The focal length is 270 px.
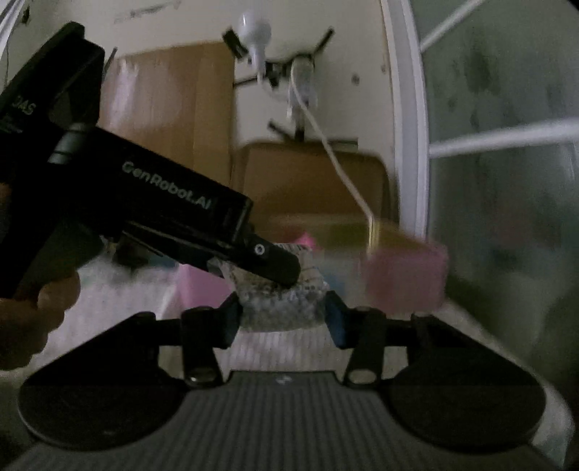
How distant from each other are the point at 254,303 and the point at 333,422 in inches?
3.06

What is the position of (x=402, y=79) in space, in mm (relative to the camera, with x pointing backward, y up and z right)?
(-534, 375, 296)

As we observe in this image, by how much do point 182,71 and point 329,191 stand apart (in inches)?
18.70

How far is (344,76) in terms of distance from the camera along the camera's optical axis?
57.8cm

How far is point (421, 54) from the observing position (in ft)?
1.571

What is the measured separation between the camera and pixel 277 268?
11.9 centimetres

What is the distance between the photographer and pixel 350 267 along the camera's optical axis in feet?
0.817

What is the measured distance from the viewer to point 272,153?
58.0 cm

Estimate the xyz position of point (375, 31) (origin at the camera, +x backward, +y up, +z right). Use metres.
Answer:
(-0.553, 0.551, 0.257)

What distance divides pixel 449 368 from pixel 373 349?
0.87 inches

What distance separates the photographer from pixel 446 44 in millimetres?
373

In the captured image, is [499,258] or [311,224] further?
[311,224]

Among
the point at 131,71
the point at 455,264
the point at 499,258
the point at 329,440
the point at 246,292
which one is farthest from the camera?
the point at 131,71

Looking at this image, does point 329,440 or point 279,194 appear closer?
point 329,440

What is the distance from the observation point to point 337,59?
0.570 m

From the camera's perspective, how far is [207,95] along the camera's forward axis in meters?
0.573

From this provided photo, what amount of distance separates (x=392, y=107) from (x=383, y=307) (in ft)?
1.783

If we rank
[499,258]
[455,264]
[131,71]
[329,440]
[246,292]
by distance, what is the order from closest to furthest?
[329,440]
[246,292]
[499,258]
[455,264]
[131,71]

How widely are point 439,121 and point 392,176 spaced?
0.606 feet

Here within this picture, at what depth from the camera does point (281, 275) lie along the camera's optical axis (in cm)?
11.8

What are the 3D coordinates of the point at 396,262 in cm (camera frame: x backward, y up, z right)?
(-24.8, -2.8, 11.4)

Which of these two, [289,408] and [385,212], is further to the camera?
[385,212]

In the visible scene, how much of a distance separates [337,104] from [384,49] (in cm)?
23.3
